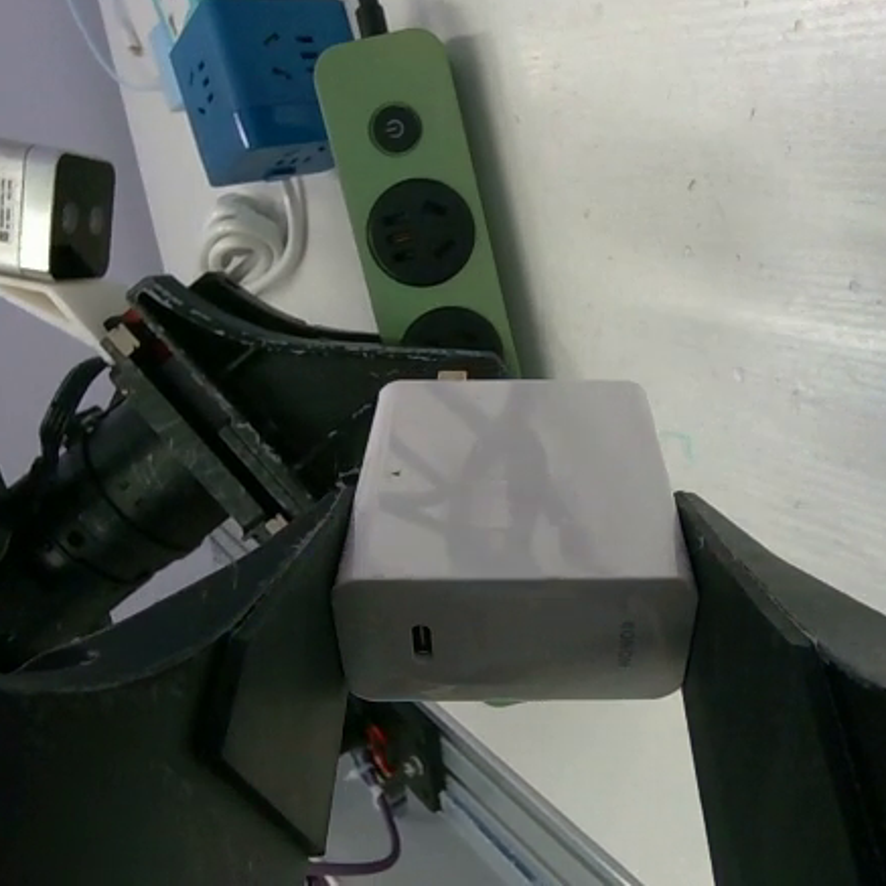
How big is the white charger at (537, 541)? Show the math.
Physical size ~ 5.1 cm
Endpoints: (347, 541), (682, 541)
Apparent size = 682 - 347 = 335 px
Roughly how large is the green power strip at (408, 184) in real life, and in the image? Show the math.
Physical size ~ 10.4 cm
Endpoints: (373, 36), (447, 346)
Apparent size = sqrt((447 - 373)**2 + (346 - 36)**2) = 319 px
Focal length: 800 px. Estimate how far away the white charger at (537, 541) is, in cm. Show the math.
Distance from the camera = focal length * physical size / apparent size = 800 * 5.1 / 335 = 12.2 cm
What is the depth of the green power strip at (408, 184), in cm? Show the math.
Distance from the camera = focal length * physical size / apparent size = 800 * 10.4 / 319 = 26.1 cm
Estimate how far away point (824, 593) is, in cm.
9.4
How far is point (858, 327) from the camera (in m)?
0.198
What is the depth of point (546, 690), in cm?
12.5
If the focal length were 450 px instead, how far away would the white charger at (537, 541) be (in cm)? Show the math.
Distance from the camera = focal length * physical size / apparent size = 450 * 5.1 / 335 = 6.9 cm
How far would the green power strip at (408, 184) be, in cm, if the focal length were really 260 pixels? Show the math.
Distance from the camera = focal length * physical size / apparent size = 260 * 10.4 / 319 = 8.5 cm
